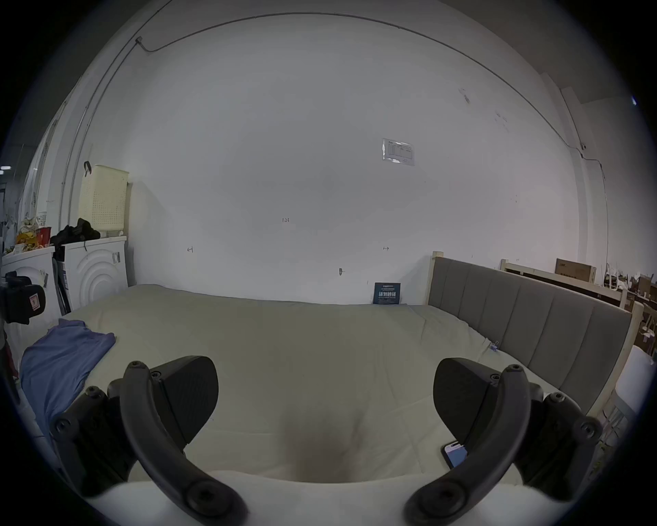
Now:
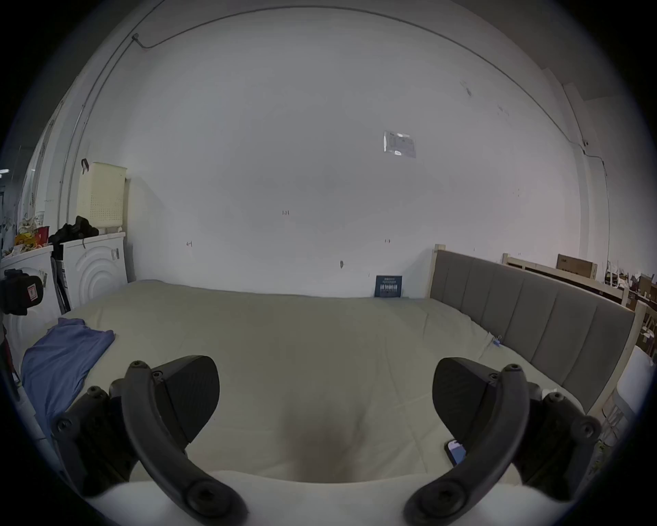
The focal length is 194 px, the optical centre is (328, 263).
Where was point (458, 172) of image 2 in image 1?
[455, 180]
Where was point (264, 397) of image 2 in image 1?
[263, 401]
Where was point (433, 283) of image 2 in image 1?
[431, 290]
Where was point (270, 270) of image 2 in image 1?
[269, 276]
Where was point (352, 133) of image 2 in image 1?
[351, 141]
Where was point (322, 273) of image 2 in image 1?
[321, 279]
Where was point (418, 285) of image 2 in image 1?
[416, 292]
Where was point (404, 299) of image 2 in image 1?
[402, 306]
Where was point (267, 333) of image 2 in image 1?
[266, 338]
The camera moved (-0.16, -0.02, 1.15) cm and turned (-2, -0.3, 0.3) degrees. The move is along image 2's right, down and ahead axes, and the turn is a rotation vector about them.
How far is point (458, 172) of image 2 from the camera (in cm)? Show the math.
Match in image 1: (455, 180)
Lens distortion: too large to triangulate
Depth by eye ~ 107.8 cm
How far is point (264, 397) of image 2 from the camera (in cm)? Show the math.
Match in image 1: (263, 401)
Lens distortion: too large to triangulate
Depth by eye ~ 36.5 cm
